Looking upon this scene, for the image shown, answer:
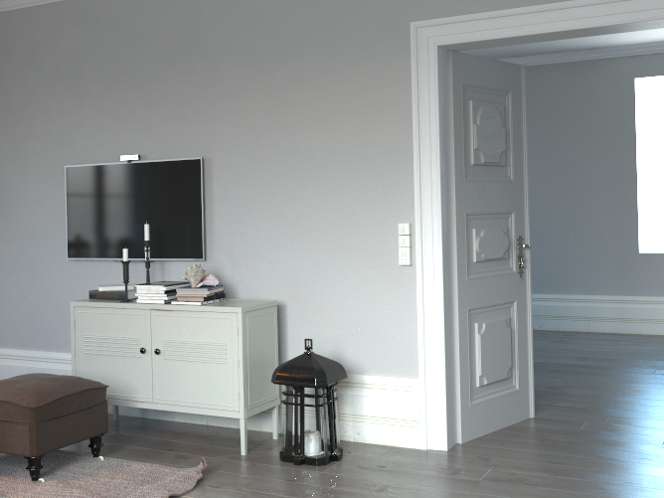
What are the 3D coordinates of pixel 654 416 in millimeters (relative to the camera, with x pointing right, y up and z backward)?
(1858, -967, -5291)

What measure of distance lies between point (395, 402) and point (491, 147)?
1.49 m

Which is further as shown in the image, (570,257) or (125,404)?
(570,257)

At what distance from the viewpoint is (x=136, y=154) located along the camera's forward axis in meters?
5.37

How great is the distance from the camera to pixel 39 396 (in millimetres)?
4039

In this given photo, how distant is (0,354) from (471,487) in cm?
346

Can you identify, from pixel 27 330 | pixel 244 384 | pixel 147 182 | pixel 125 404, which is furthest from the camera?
pixel 27 330

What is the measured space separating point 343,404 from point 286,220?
1.05 metres

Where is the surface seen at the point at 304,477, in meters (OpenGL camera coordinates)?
(-0.13, -1.06, -4.15)

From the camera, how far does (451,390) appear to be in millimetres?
4669

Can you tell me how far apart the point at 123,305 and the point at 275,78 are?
153 cm

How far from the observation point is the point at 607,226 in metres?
8.73

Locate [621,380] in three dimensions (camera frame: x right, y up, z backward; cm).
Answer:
(203, -92, -639)

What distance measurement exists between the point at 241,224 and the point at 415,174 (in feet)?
3.64

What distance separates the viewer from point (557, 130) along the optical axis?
888cm

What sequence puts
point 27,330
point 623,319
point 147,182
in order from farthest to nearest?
point 623,319
point 27,330
point 147,182

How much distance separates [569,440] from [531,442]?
8.1 inches

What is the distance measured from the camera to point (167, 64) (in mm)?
5239

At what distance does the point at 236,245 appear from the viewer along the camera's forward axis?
5.09 meters

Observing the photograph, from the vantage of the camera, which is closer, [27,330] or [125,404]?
[125,404]

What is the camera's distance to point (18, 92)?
5.77m

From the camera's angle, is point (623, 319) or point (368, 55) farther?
point (623, 319)

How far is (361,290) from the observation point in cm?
477
